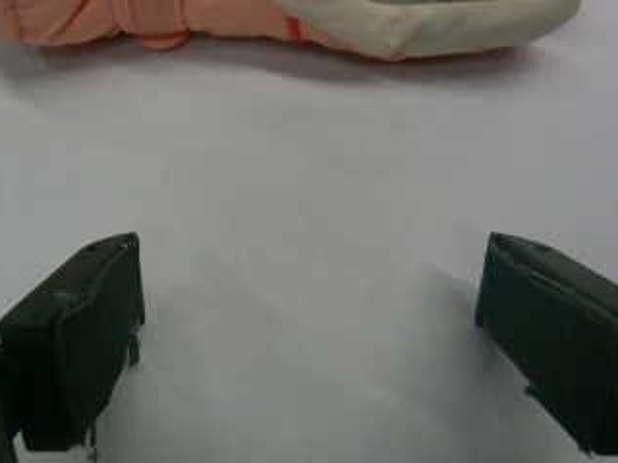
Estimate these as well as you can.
Q1. Order the surface at column 346, row 45 and the surface at column 543, row 294 by distance to the camera: which is closest? Answer in a sentence.
A1. The nearer one is the surface at column 543, row 294.

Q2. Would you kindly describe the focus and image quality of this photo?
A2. The image is somewhat soft and grainy, with little fine detail.

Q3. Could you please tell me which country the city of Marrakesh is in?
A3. Marrakesh is in Morocco.

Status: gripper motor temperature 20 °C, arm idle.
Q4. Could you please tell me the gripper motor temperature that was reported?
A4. 20 °C

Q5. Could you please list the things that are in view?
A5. There are two dark gripper fingers, a plain whitish surface, and a peach and beige fabric item that is partly cut off.

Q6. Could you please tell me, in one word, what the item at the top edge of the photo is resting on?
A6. Surface

